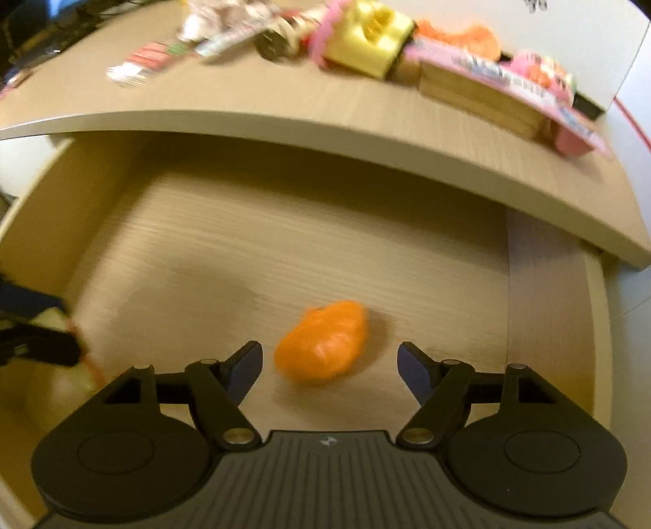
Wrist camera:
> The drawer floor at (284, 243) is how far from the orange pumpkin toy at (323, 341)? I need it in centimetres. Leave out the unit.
9.4
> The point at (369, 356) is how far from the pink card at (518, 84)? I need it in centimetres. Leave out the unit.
19.5
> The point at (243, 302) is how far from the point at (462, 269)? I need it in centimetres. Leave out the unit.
17.0
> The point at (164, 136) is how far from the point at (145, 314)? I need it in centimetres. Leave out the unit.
18.4
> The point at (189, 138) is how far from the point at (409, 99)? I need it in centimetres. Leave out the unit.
25.3
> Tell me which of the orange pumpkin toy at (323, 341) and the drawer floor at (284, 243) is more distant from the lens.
drawer floor
